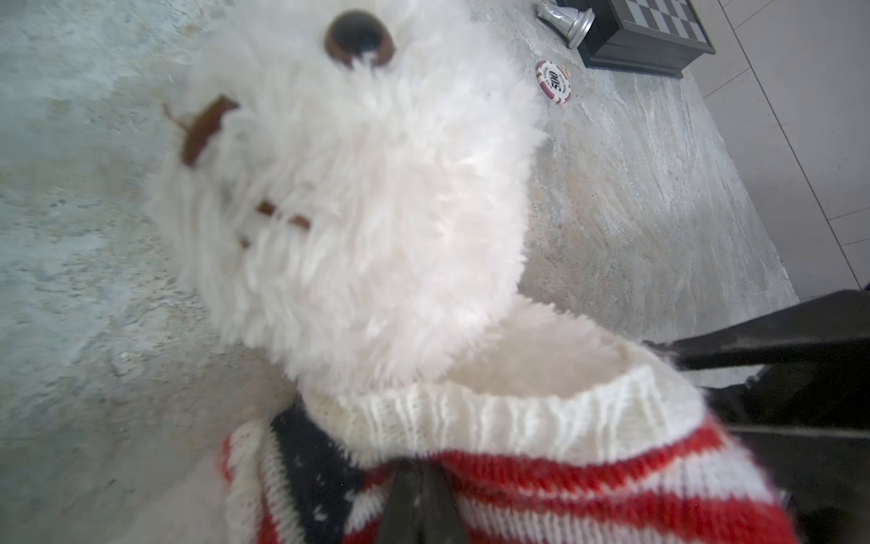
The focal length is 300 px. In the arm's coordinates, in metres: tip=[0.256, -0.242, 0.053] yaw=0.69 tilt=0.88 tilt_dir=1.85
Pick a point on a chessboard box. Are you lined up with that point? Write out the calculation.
Chessboard box: pixel (623, 46)
Spot straight below the gripper: (417, 465)
Error right in the picture ≈ 0.249 m
Error up in the picture ≈ 0.342 m
Picture right, in the arm's axes = (cos(yaw), sin(yaw)) = (cos(0.69), sin(0.69)) = (0.771, 0.637)
Picture up, in the arm's axes = (-sin(yaw), cos(yaw)) = (-0.637, 0.771)
Move = error right × picture right + error up × picture up = 0.249 × (0.771, 0.637) + 0.342 × (-0.637, 0.771) = (-0.026, 0.422) m
New position = tip + move = (0.256, -0.242) + (-0.026, 0.422) = (0.230, 0.180) m
Distance to move = √((-0.026)² + 0.422²) = 0.423 m
Lined up (within 0.02 m)? 0.423 ≥ 0.02, so no
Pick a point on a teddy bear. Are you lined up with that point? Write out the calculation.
Teddy bear: pixel (340, 205)
Spot straight below the gripper: (417, 465)
Error right in the picture ≈ -0.036 m
Error up in the picture ≈ 0.055 m
Picture right, in the arm's axes = (cos(yaw), sin(yaw)) = (cos(0.69), sin(0.69)) = (0.771, 0.637)
Picture up, in the arm's axes = (-sin(yaw), cos(yaw)) = (-0.637, 0.771)
Move = error right × picture right + error up × picture up = -0.036 × (0.771, 0.637) + 0.055 × (-0.637, 0.771) = (-0.063, 0.019) m
New position = tip + move = (0.256, -0.242) + (-0.063, 0.019) = (0.193, -0.223) m
Distance to move = √((-0.063)² + 0.019²) = 0.066 m
Lined up (within 0.02 m)? 0.066 ≥ 0.02, so no
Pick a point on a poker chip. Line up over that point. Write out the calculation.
Poker chip: pixel (551, 76)
Spot straight below the gripper: (417, 465)
Error right in the picture ≈ 0.153 m
Error up in the picture ≈ 0.275 m
Picture right, in the arm's axes = (cos(yaw), sin(yaw)) = (cos(0.69), sin(0.69)) = (0.771, 0.637)
Picture up, in the arm's axes = (-sin(yaw), cos(yaw)) = (-0.637, 0.771)
Move = error right × picture right + error up × picture up = 0.153 × (0.771, 0.637) + 0.275 × (-0.637, 0.771) = (-0.057, 0.309) m
New position = tip + move = (0.256, -0.242) + (-0.057, 0.309) = (0.199, 0.067) m
Distance to move = √((-0.057)² + 0.309²) = 0.314 m
Lined up before the move (within 0.02 m)? 0.314 ≥ 0.02, so no
